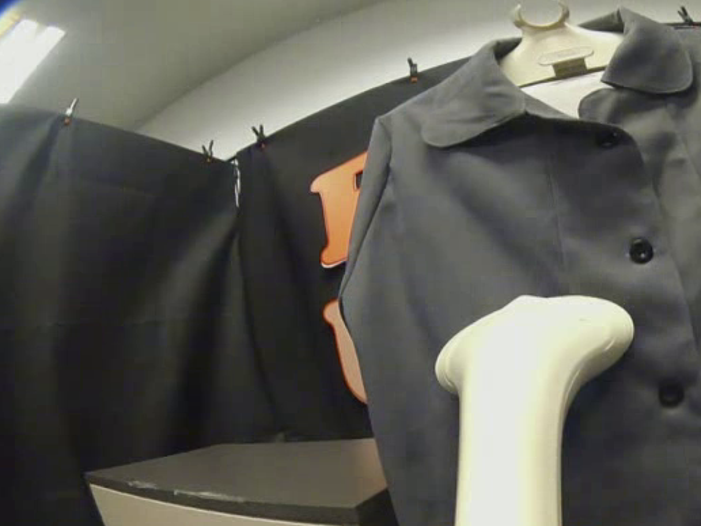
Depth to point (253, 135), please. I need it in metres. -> around 1.554 m
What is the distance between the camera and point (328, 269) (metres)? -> around 1.186 m
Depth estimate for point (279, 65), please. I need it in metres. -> around 2.347 m
